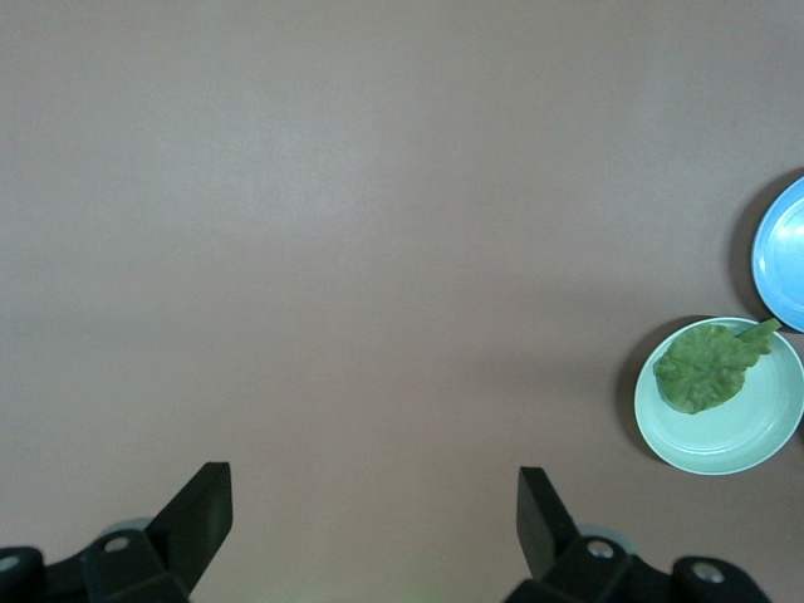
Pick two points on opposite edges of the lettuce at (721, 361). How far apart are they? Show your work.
True size ≈ 9.8 cm
Edge pixels: (685, 331), (744, 381)
Size in pixels = √((744 − 685)² + (381 − 331)²) = 77 px
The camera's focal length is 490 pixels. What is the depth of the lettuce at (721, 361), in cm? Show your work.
Distance = focal length × true size / size in pixels = 490 × 9.8 / 77 = 62.4 cm
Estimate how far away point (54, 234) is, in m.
0.620
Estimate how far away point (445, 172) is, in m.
0.579
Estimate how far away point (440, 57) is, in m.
0.559
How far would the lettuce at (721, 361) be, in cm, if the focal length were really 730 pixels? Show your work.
Distance = focal length × true size / size in pixels = 730 × 9.8 / 77 = 92.9 cm
